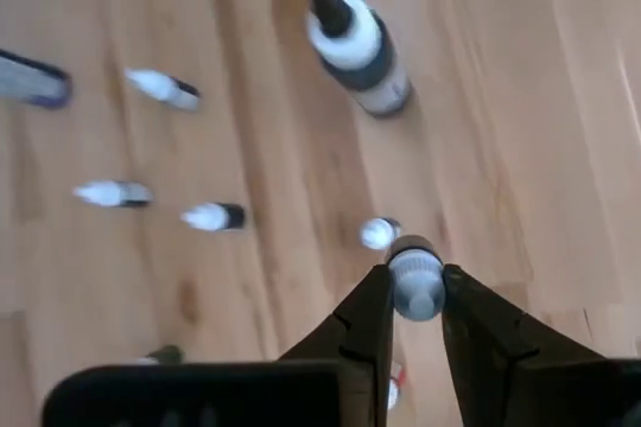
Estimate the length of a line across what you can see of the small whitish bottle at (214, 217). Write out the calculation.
Actual size ~ 4.2 cm
Endpoints: (182, 217), (245, 217)
Size in the image = 245 - 182 = 63 px
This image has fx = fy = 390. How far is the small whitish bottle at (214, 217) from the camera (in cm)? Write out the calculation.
Distance = focal length * actual size / size in the image = 390 * 4.2 / 63 = 26.0 cm
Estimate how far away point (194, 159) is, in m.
0.285
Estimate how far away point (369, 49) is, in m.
0.165
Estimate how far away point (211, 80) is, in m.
0.283
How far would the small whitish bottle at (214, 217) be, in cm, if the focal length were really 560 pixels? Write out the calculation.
Distance = focal length * actual size / size in the image = 560 * 4.2 / 63 = 37.3 cm
